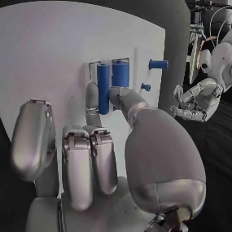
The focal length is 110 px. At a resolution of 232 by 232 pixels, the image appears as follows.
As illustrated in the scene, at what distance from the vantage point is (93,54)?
142 mm

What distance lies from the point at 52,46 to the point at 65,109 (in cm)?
6.6

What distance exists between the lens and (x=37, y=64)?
96 millimetres

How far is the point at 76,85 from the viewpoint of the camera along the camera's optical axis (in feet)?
0.458

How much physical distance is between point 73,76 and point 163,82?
32.5cm

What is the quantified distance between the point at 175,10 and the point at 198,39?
128.6 cm

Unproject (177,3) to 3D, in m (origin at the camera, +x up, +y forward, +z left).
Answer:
(0.354, 0.302, -0.240)

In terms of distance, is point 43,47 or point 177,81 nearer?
point 43,47

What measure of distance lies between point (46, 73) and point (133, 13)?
17.8cm

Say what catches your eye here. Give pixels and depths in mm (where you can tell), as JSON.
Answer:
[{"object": "small blue cylinder", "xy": [103, 89]}, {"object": "larger blue cylinder", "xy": [120, 73], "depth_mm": 152}]

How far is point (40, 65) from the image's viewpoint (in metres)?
0.099

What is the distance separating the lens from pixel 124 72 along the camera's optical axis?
15.3 centimetres

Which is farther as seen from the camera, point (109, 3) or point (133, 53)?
point (133, 53)

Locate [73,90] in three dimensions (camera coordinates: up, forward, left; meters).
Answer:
(0.027, 0.138, 0.056)

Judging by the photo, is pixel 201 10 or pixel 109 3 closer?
pixel 109 3

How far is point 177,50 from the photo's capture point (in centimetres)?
40.0

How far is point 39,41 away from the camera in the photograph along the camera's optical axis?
0.295 ft

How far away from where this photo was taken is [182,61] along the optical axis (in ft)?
1.666
